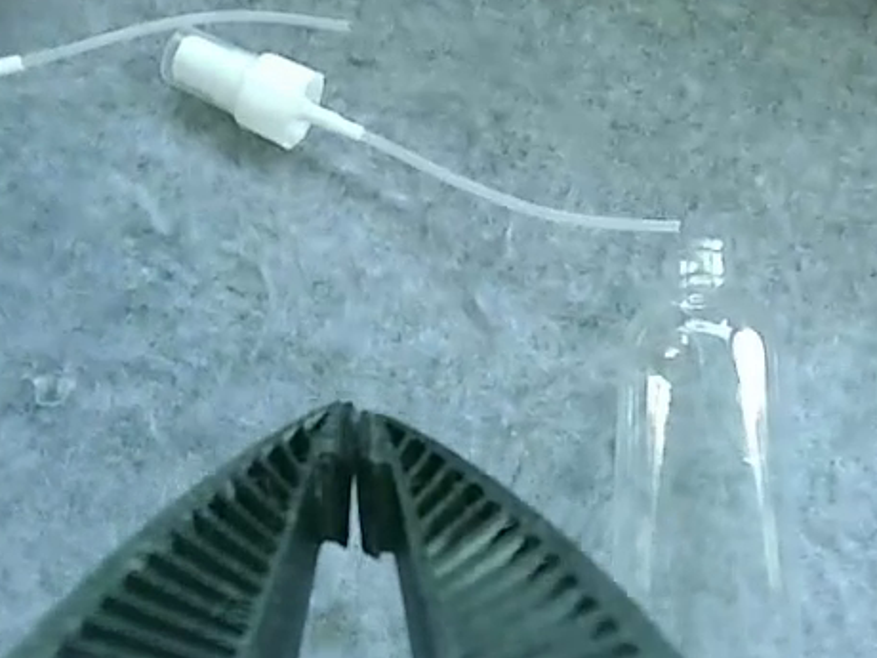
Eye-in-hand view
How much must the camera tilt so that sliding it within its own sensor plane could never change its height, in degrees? 22
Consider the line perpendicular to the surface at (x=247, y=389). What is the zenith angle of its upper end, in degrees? 0
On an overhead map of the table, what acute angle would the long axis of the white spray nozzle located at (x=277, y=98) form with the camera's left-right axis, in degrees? 16
